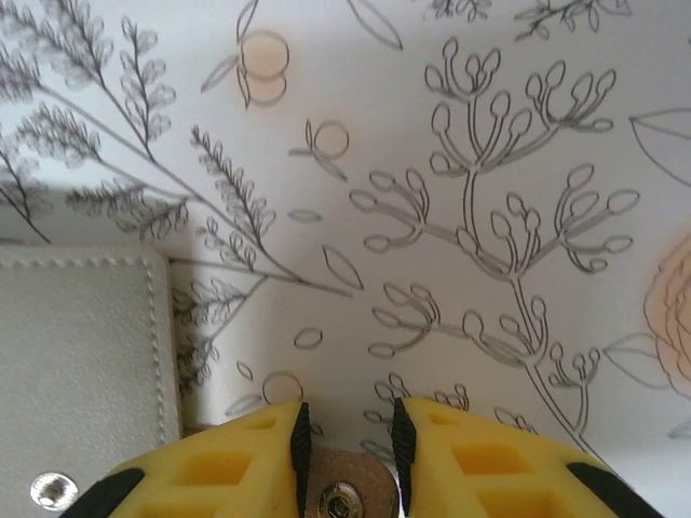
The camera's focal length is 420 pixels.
the grey-taupe card holder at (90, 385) left-right relation to gripper	Left.
wrist cam up-down from the gripper axis to the grey-taupe card holder	Up 4 mm.
the grey-taupe card holder distance to camera	96 mm.
